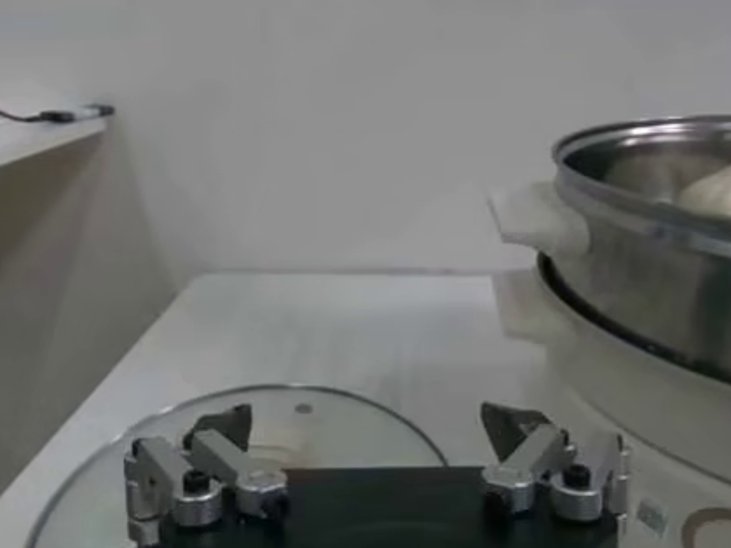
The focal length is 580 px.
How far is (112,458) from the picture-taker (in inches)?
16.88

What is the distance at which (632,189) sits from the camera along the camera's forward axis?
43.0 cm

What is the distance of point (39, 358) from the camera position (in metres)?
0.839

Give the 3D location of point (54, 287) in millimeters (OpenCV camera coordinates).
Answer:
(-440, 18, 787)

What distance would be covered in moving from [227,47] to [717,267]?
568mm

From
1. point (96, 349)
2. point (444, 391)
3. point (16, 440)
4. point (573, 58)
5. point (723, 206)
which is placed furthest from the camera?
point (16, 440)

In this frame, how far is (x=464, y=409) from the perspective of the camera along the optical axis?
47.9cm

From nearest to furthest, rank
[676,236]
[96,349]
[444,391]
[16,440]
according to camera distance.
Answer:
[676,236], [444,391], [96,349], [16,440]

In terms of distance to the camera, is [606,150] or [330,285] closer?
[606,150]

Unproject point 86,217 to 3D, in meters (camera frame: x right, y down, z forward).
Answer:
(-0.371, -0.075, 0.743)

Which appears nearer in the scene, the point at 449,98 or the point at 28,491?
the point at 28,491

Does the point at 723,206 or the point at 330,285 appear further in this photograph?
the point at 330,285

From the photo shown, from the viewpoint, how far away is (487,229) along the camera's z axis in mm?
704

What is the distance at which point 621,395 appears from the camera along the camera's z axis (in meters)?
0.304

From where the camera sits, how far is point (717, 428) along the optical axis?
0.874 ft

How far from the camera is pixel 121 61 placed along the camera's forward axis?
2.179 feet

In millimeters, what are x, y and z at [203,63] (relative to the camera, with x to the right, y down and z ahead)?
(-189, -244, 658)

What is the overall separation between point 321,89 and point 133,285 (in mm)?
371

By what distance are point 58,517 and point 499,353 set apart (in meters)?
0.392

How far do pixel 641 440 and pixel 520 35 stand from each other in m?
0.464

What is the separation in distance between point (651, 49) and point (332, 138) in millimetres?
353

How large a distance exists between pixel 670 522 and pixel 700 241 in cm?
15.0

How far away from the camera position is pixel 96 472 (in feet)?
1.363
